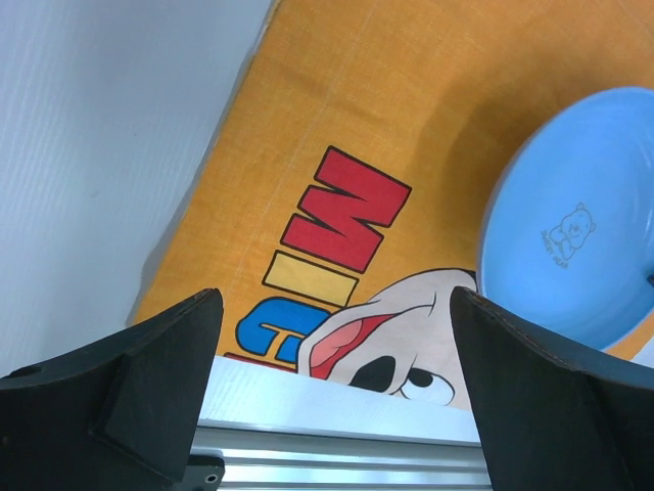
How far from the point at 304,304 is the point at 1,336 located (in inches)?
7.58

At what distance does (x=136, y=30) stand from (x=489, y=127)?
0.235 m

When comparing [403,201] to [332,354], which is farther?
[332,354]

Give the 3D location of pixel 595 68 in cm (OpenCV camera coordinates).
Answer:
(19.9, -13.5, 29.9)

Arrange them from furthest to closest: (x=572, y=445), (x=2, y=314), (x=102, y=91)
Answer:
1. (x=2, y=314)
2. (x=102, y=91)
3. (x=572, y=445)

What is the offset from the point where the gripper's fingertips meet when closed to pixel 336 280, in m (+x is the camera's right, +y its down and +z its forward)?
(0.002, 0.007, 0.155)

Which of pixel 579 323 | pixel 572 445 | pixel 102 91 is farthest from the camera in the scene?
pixel 579 323

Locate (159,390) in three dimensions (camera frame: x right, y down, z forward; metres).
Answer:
(-0.043, 0.036, 0.098)

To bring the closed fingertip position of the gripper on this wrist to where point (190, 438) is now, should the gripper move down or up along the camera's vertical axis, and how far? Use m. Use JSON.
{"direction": "down", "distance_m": 0.038}

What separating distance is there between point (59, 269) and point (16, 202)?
0.147 ft

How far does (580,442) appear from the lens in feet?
0.228

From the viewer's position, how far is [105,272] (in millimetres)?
248

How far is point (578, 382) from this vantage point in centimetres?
7.0

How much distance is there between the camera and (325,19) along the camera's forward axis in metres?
0.226

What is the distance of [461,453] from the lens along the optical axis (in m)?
0.474

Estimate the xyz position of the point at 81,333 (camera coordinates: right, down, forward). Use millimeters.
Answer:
(-165, 58, 259)

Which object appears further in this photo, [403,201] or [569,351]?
[403,201]

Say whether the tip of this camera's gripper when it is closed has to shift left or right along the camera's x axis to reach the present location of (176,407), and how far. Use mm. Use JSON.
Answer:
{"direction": "left", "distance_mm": 43}

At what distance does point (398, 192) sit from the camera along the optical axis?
11.37 inches

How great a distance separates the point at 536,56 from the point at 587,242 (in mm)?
145

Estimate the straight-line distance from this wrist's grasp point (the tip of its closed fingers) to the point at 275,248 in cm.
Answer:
13.4

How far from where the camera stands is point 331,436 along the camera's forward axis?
0.385 m

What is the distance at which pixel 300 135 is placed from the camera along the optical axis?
249 millimetres

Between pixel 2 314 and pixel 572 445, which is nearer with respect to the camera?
pixel 572 445

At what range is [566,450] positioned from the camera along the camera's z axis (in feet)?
0.243

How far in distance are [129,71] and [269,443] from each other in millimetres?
314

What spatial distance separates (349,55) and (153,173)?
0.136 meters
